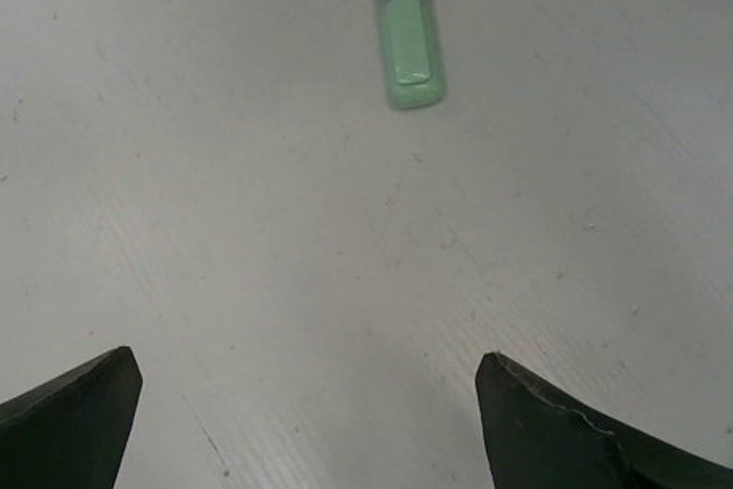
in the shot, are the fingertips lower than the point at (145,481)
No.
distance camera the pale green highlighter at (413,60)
It's roughly 10.3 inches from the lens.
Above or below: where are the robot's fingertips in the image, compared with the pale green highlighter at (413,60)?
The robot's fingertips appear below the pale green highlighter at (413,60) in the image.
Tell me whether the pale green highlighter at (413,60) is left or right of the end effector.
For the pale green highlighter at (413,60), it's right.
